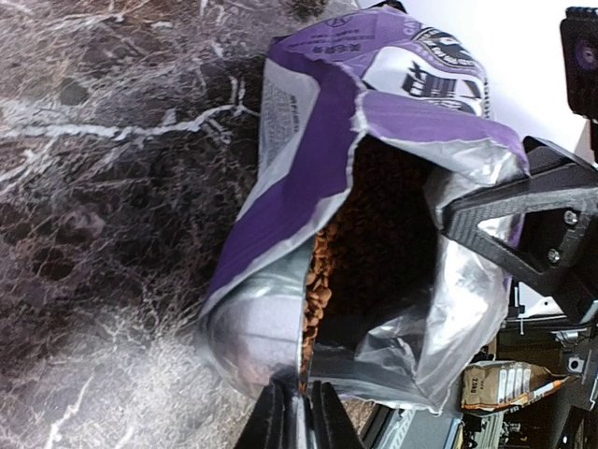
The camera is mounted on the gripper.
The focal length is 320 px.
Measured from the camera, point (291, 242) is 9.2 centimeters away.
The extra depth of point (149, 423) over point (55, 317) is 2.3 centimeters.
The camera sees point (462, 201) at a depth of 12.0 centimeters.
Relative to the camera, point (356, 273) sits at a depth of 21.0 centimeters.
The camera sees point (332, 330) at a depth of 19.4 centimeters.
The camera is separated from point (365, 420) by 29.8 centimeters.
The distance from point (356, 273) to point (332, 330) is 4.2 centimeters.
